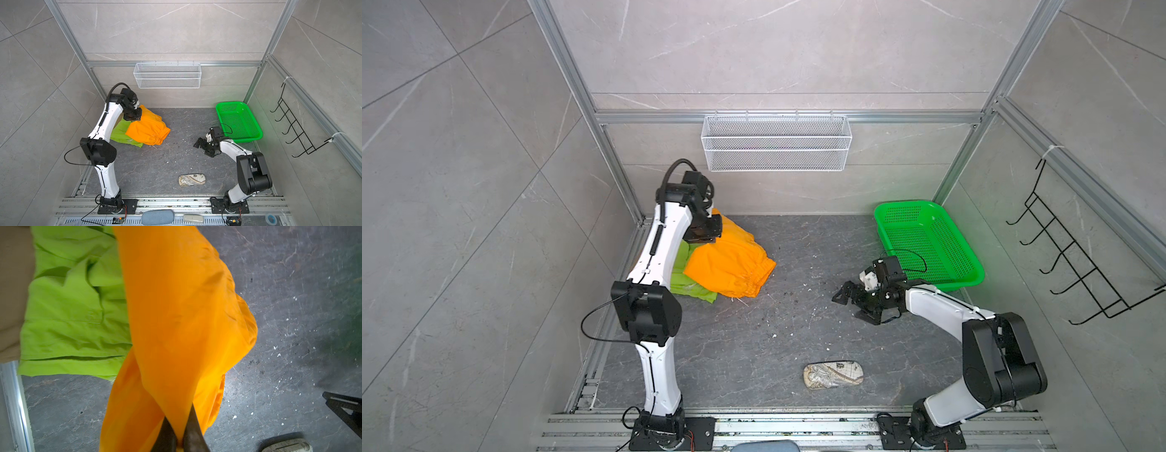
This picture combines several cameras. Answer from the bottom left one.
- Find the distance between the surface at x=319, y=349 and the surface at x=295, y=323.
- I'd say 116 millimetres.
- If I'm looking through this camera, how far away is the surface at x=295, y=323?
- That's 336 millimetres.
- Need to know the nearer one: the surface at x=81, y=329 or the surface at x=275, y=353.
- The surface at x=81, y=329 is nearer.
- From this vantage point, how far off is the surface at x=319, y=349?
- The camera is 359 millimetres from the surface at x=319, y=349.
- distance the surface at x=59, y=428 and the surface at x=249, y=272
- Straight line: 549 millimetres.
